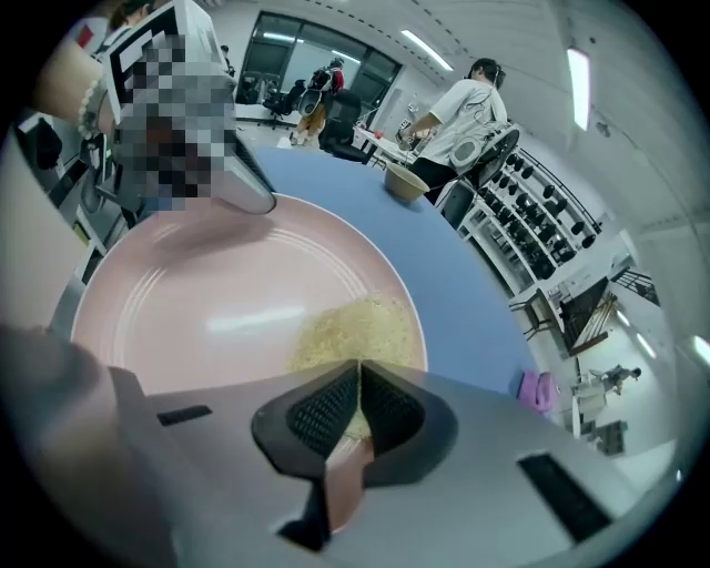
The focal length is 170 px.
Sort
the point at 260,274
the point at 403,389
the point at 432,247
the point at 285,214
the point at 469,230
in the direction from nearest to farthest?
the point at 403,389 → the point at 260,274 → the point at 285,214 → the point at 432,247 → the point at 469,230

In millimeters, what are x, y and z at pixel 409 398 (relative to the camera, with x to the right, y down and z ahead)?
(21, 52, 61)

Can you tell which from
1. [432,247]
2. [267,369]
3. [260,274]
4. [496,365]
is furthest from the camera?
[432,247]

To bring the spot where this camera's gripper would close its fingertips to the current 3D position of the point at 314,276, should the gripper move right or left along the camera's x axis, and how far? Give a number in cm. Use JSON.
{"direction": "left", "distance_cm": 3.6}

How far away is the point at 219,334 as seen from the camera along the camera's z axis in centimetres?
9.3

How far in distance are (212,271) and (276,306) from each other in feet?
0.211

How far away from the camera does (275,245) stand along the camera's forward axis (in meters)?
0.147

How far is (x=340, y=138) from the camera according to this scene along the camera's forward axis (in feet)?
5.237

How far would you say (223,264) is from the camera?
0.118m

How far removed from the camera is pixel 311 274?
0.488ft

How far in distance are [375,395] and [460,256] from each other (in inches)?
13.20

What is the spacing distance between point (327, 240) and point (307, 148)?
115.96 inches

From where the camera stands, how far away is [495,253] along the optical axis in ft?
8.407

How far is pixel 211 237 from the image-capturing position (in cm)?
11.9

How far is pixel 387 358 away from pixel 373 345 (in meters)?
0.016

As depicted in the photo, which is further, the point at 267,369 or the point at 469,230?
the point at 469,230

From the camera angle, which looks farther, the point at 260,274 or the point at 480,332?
the point at 480,332

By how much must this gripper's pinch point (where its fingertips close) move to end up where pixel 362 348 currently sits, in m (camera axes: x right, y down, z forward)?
(0.008, -0.001, 0.011)

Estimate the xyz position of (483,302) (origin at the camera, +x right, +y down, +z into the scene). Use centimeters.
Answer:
(22.4, 4.4, 26.4)

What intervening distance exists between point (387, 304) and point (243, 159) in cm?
19.0

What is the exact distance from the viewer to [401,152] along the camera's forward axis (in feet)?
3.762

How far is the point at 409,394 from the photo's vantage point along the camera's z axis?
0.062 meters

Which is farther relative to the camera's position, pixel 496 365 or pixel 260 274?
pixel 496 365

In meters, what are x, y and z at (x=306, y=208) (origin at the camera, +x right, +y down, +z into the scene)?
(-0.054, -0.070, 0.153)

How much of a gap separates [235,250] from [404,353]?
0.170 metres

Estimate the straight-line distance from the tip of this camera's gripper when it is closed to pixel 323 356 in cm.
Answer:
2.6

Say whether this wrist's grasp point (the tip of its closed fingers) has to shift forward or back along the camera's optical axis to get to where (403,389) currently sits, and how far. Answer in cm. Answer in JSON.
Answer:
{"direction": "back", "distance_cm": 4.0}
